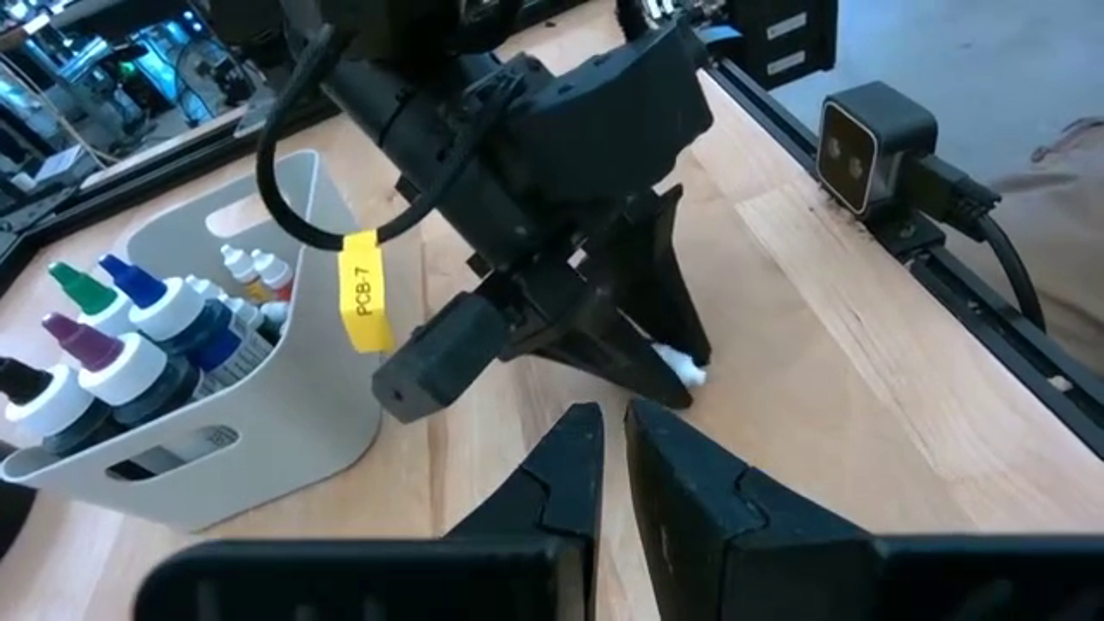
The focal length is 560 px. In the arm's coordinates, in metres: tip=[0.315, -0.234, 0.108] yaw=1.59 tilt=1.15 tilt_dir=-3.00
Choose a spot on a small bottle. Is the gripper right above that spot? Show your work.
Small bottle: at (106, 307)
Spot straight below the gripper: (680, 606)
Error right in the picture ≈ -0.236 m
Error up in the picture ≈ 0.121 m
Picture right, in the arm's axes = (cos(yaw), sin(yaw)) = (cos(1.59), sin(1.59)) = (-0.019, 1.000)
Picture up, in the arm's axes = (-sin(yaw), cos(yaw)) = (-1.000, -0.019)
Move = error right * picture right + error up * picture up = -0.236 * (-0.019, 1.000) + 0.121 * (-1.000, -0.019) = (-0.117, -0.238) m
Target = tip + move = (0.315, -0.234) + (-0.117, -0.238) = (0.198, -0.472) m
Distance to move = sqrt((-0.117)^2 + (-0.238)^2) = 0.265 m
Lined up (within 0.02 m)? 0.265 >= 0.02, so no
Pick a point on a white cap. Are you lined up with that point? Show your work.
White cap: at (128, 376)
Spot straight below the gripper: (680, 606)
Error right in the picture ≈ -0.197 m
Error up in the picture ≈ 0.075 m
Picture right, in the arm's axes = (cos(yaw), sin(yaw)) = (cos(1.59), sin(1.59)) = (-0.019, 1.000)
Picture up, in the arm's axes = (-sin(yaw), cos(yaw)) = (-1.000, -0.019)
Move = error right * picture right + error up * picture up = -0.197 * (-0.019, 1.000) + 0.075 * (-1.000, -0.019) = (-0.071, -0.198) m
Target = tip + move = (0.315, -0.234) + (-0.071, -0.198) = (0.244, -0.432) m
Distance to move = sqrt((-0.071)^2 + (-0.198)^2) = 0.210 m
Lined up (within 0.02 m)? 0.210 >= 0.02, so no
